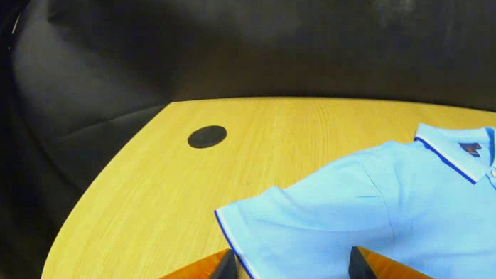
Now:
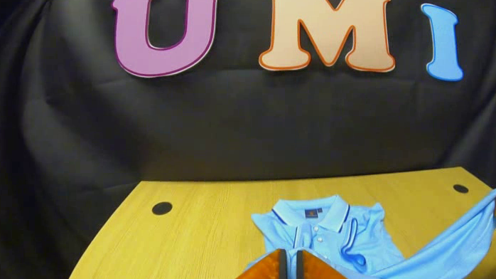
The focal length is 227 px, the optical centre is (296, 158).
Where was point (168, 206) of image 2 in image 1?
[218, 132]
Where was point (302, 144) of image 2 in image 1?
[439, 55]
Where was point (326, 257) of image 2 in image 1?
out of view
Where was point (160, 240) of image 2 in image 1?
[207, 202]
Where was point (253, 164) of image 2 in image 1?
[368, 75]
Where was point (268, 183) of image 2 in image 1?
[388, 108]
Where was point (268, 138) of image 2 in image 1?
[399, 37]
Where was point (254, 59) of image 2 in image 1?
out of view
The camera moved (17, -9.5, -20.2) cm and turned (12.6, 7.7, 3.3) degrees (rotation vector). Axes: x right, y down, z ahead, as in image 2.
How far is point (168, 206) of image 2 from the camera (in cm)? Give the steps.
Match in image 1: (218, 132)
Lens distortion: too large to triangulate
Depth ~ 47.4 cm
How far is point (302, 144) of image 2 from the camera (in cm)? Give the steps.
Match in image 1: (439, 55)
Lens distortion: too large to triangulate
Depth ~ 55.1 cm
